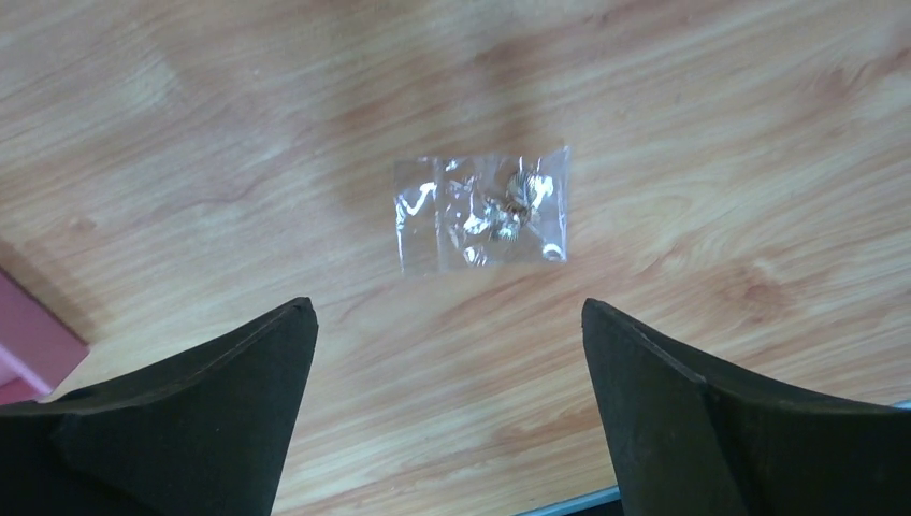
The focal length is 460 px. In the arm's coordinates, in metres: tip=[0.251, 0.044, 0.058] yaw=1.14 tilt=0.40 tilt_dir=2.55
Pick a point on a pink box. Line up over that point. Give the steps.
Pink box: at (42, 349)
Spot straight below the gripper: (429, 245)
Error right in the image ≈ -0.157 m
Error up in the image ≈ -0.032 m
Image right, in the arm's axes = (cos(yaw), sin(yaw)) = (cos(1.14), sin(1.14)) = (0.418, 0.909)
Image up, in the arm's axes = (-sin(yaw), cos(yaw)) = (-0.909, 0.418)
Move = error right * image right + error up * image up = -0.157 * (0.418, 0.909) + (-0.032) * (-0.909, 0.418) = (-0.037, -0.156) m
Target = tip + move = (0.251, 0.044) + (-0.037, -0.156) = (0.214, -0.112) m
Length of the move = sqrt((-0.037)^2 + (-0.156)^2) = 0.160 m
Already lined up (within 0.02 m)? 0.160 >= 0.02, so no
